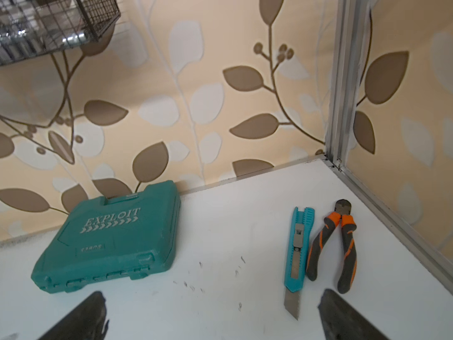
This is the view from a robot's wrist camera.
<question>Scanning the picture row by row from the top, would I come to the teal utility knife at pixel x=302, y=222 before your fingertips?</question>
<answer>yes</answer>
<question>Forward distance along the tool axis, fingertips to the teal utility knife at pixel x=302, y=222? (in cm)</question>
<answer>24.0 centimetres</answer>
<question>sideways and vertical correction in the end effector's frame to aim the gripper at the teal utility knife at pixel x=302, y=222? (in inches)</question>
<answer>right 6.4 inches, then down 5.2 inches</answer>
